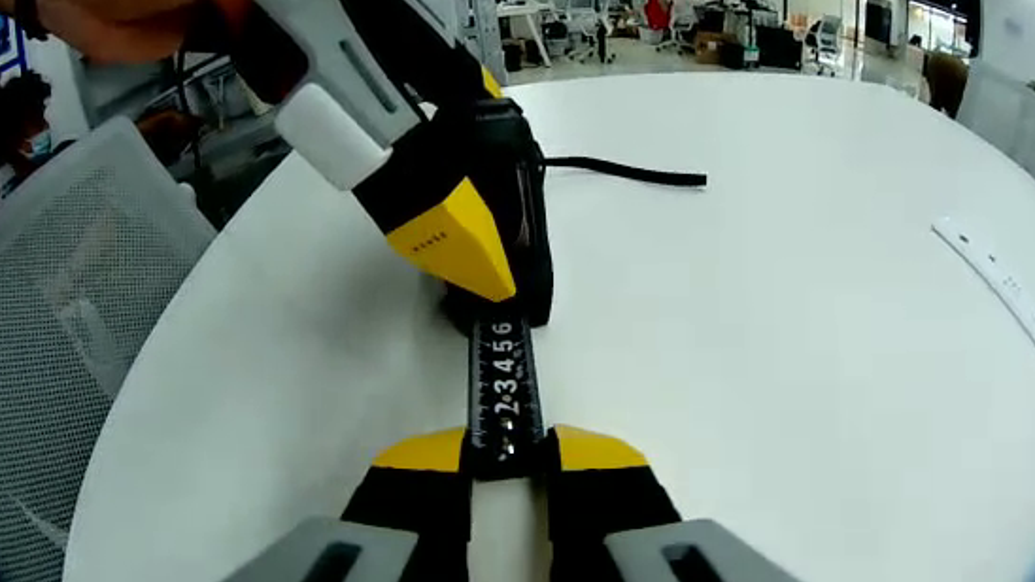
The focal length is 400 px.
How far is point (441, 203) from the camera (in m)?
0.116
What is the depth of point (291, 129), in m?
0.093
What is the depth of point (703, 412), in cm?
12.6
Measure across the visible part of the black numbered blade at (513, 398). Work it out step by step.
Real size ≈ 2.3 cm
Endpoints: (469, 396), (539, 400)
Size in the image = √((539 - 469)² + (400 - 396)²) = 70 px
